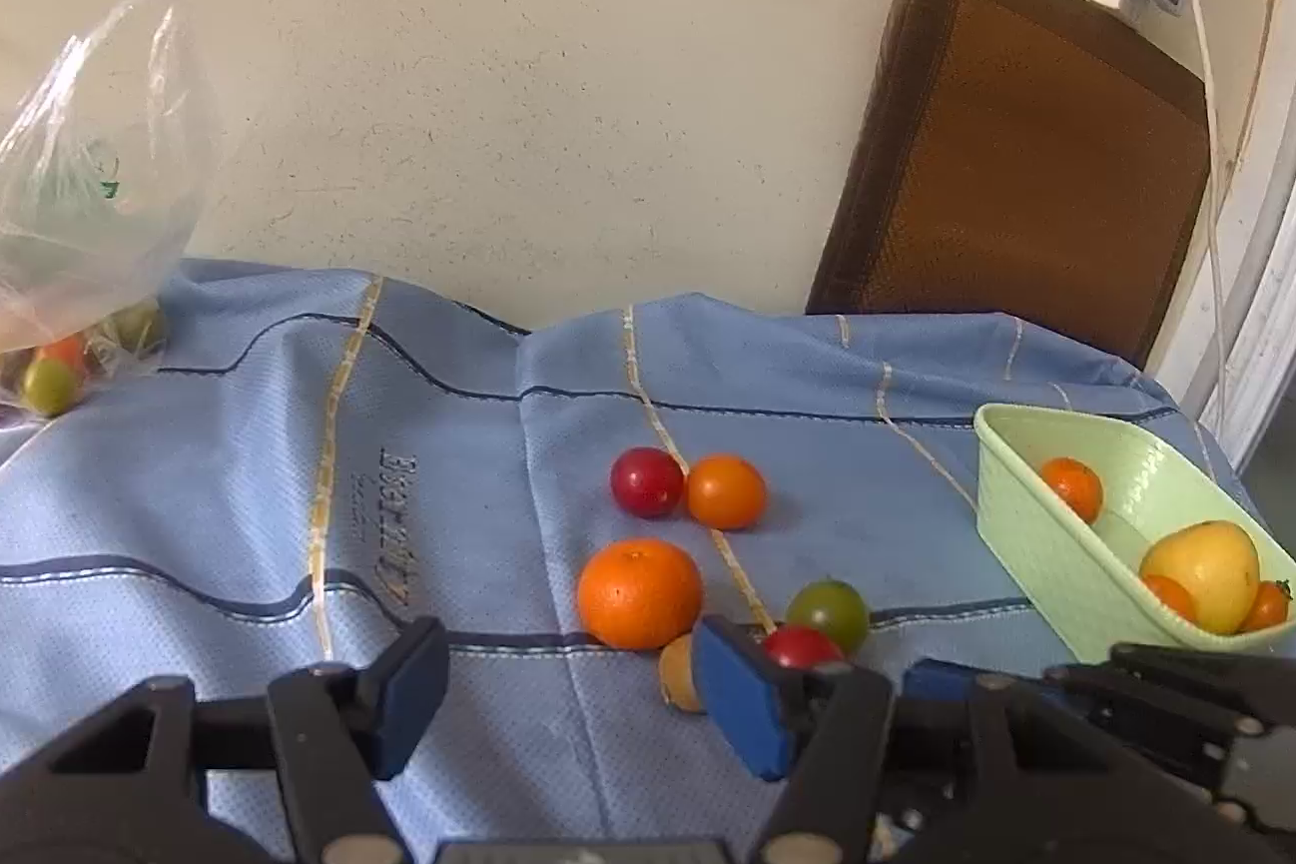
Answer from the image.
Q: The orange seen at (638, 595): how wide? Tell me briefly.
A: It's about 0.037 metres across.
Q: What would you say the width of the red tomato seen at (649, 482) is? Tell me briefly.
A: 0.028 metres, roughly.
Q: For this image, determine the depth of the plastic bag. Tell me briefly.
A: Looks like 0.208 metres.
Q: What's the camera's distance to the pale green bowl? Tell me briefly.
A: 0.240 metres, roughly.
